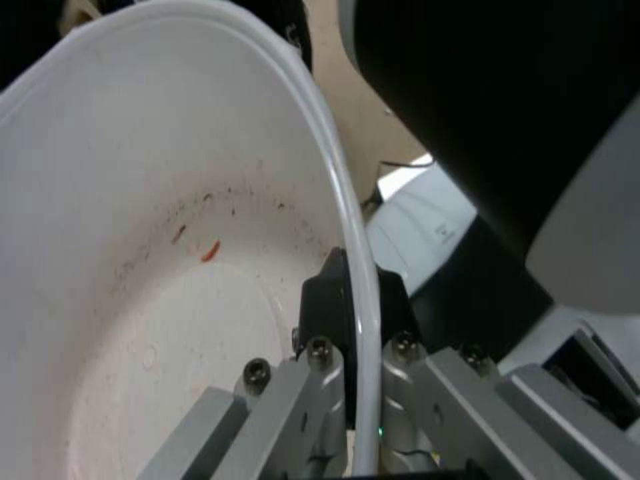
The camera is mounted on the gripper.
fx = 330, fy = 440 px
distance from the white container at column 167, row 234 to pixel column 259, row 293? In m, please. approx. 0.075 m
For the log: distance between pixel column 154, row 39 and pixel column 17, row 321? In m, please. approx. 0.159 m
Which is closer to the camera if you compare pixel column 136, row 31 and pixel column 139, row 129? pixel column 136, row 31
